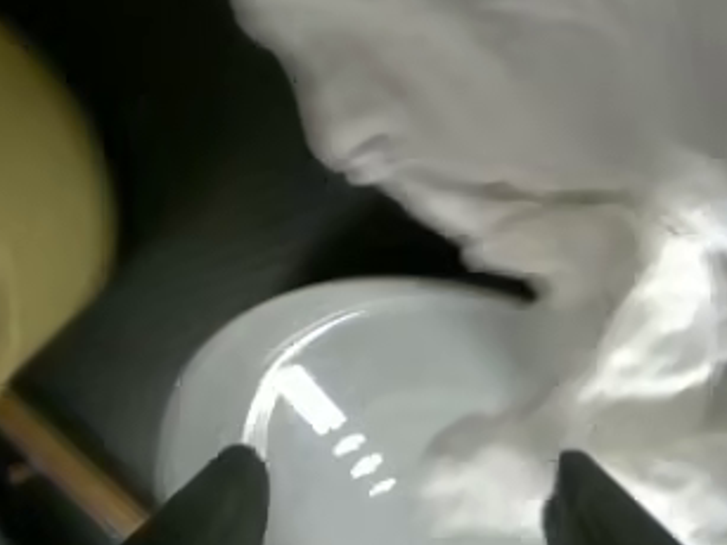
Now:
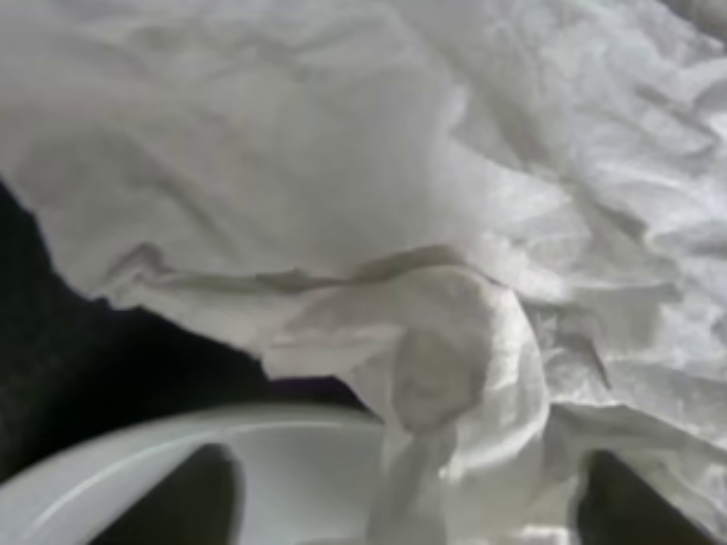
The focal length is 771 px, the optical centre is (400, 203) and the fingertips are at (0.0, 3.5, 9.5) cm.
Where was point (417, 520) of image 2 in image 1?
[542, 426]
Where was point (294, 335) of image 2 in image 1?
[495, 236]
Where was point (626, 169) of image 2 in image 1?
out of view
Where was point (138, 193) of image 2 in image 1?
[378, 91]
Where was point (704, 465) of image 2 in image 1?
out of view
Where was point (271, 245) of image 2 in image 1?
[481, 157]
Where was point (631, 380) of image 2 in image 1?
out of view
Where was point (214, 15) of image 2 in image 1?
out of view
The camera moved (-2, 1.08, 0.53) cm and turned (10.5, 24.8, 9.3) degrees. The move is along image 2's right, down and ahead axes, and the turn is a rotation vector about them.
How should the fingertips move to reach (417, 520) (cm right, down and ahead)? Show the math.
Match in image 1: (542, 426)
Lens distortion: small
Corrected for the turn = (542, 426) rotated by (-10.5, -24.8, -9.3) degrees = (251, 592)
Shift in x = 251 − 417 = -166 px
Pixels from centre = 251 − 400 = -149 px
Depth = (focal length × move right − pixels from centre × move ahead) ÷ shift = (771 × (-2) − (-149) × 0.53) ÷ (-166) = (-1542 − (-78.97)) ÷ (-166) = -1463.03 ÷ (-166) = 8.8 cm
Right of the camera = (x − centre x) × depth ÷ focal length = (417 − 400) × 8.8 ÷ 771 = 0.2 cm
Down from the camera = (y − centre y) × depth ÷ focal length = (520 − 203) × 8.8 ÷ 771 = 3.6 cm
From the fingertips = (right, down, depth) − fingertips = (0.2, 3.6, 8.8) − (0.0, 3.5, 9.5) = (0.2, 0.1, -0.7) cm
Between the fingers? yes
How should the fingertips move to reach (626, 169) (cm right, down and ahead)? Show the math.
Match in image 1: out of view, so can't triangulate
Estimated depth ≈ 8.0 cm
Right of the camera = (x − centre x) × depth ÷ focal length = (626 − 400) × 8.0 ÷ 771 = 2.3 cm
Down from the camera = (y − centre y) × depth ÷ focal length = (169 − 203) × 8.0 ÷ 771 = -0.4 cm
From the fingertips = (right, down, depth) − fingertips = (2.3, -0.4, 8.0) − (0.0, 3.5, 9.5) = (2.3, -3.9, -1.5) cm
Between the fingers? no
